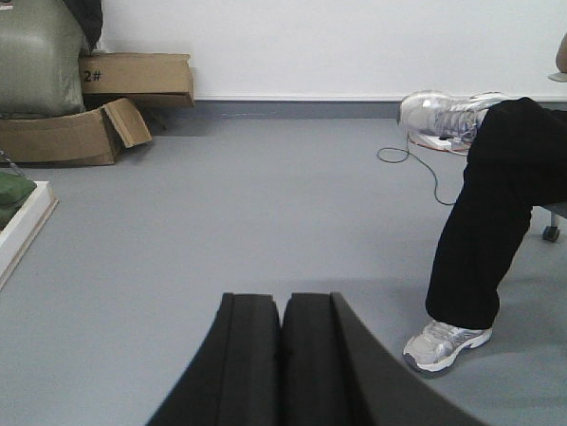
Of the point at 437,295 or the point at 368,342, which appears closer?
the point at 368,342

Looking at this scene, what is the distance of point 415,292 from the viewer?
144.2 cm

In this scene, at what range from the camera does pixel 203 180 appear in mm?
1990

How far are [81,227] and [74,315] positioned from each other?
0.451m

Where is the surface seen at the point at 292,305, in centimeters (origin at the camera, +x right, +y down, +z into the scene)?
(0.2, 2.3, 11.9)

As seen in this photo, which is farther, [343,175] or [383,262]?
[343,175]

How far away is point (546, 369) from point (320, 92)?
1740mm

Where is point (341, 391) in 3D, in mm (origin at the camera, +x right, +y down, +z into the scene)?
(11, 35, 93)

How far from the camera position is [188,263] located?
5.031 feet

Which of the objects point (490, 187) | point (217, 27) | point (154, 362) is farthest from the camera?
point (217, 27)

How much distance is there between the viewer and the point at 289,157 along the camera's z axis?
2.193m

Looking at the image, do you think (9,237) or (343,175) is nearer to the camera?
(9,237)

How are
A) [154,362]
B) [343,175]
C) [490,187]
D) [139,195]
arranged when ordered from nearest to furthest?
[490,187]
[154,362]
[139,195]
[343,175]

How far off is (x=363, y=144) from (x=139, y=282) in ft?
4.376

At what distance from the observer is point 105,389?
113.3cm

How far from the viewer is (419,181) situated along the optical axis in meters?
2.022

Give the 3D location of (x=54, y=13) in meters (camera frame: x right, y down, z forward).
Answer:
(-0.941, -0.820, 1.927)

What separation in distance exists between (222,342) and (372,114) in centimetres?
260.3

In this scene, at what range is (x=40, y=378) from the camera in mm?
1155

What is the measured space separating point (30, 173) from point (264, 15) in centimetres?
129.5

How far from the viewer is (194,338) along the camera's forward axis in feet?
4.155

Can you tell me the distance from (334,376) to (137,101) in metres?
2.293

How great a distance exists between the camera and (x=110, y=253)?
5.144 ft
